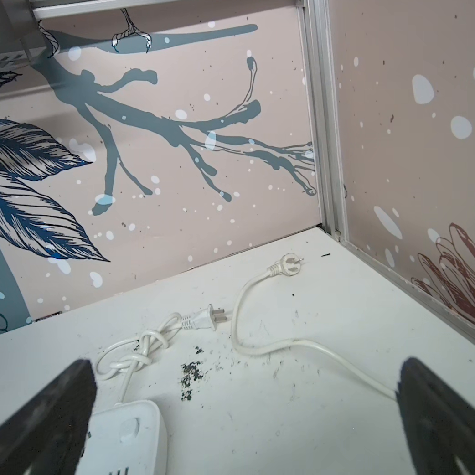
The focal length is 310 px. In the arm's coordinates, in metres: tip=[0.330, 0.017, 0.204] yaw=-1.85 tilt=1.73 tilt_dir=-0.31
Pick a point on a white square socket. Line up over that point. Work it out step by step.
White square socket: at (123, 440)
Spot straight below the gripper: below the picture
Gap right in the picture ≈ -0.133 m
Gap up in the picture ≈ 0.115 m
Picture right, in the arm's axes = (cos(yaw), sin(yaw)) = (cos(-1.85), sin(-1.85)) = (-0.276, -0.961)
Picture up, in the arm's axes = (-sin(yaw), cos(yaw)) = (0.961, -0.276)
Move = gap right × picture right + gap up × picture up = -0.133 × (-0.276, -0.961) + 0.115 × (0.961, -0.276) = (0.147, 0.096) m
Target = tip + move = (0.330, 0.017) + (0.147, 0.096) = (0.477, 0.113) m
Length of the move = √(0.147² + 0.096²) = 0.176 m
Lined up before the move (within 0.02 m)? 0.176 ≥ 0.02, so no
